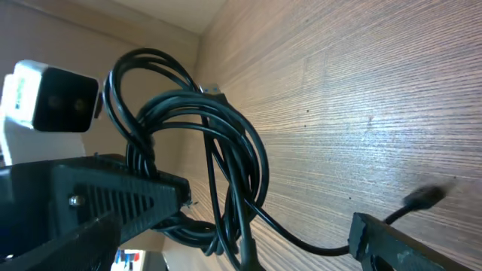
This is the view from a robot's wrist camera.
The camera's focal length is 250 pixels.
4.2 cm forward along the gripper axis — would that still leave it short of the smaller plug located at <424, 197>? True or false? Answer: true
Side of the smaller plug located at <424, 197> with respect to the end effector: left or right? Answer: right
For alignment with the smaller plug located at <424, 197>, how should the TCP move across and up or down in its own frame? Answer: 13.3 cm to the right / 4.2 cm down
